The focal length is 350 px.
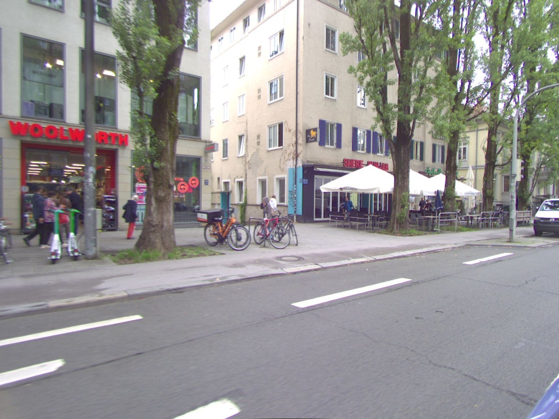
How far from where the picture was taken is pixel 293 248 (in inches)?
427

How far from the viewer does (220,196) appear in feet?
99.2

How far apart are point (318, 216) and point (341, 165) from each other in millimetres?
3757

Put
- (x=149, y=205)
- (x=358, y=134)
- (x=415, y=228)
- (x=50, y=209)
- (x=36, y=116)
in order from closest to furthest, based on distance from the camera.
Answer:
(x=149, y=205) < (x=50, y=209) < (x=36, y=116) < (x=415, y=228) < (x=358, y=134)

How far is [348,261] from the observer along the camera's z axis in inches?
362

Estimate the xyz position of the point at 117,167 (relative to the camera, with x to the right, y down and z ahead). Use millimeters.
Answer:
(-6972, -1776, 15242)

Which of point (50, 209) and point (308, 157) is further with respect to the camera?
point (308, 157)

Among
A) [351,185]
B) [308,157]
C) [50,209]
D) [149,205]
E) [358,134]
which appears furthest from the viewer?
[358,134]

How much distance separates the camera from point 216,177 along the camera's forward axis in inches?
1224

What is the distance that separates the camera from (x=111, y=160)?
15888mm

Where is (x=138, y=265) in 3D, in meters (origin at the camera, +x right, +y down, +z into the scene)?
(-3.18, 1.22, 8.00)

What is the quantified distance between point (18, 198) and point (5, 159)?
1423 mm

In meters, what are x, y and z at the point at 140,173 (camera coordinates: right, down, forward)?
(-3.69, -0.92, 9.34)

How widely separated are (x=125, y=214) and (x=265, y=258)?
6.24 meters

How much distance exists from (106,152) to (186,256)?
9.10 metres

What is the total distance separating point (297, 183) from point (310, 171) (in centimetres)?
105

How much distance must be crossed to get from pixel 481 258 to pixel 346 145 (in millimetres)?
15089

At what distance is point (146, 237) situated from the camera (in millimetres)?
9462

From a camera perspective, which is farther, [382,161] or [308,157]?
[382,161]

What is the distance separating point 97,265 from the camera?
7953 mm

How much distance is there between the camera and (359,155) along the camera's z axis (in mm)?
24503

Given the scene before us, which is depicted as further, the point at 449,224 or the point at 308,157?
the point at 308,157

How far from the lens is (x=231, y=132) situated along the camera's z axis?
2894 cm
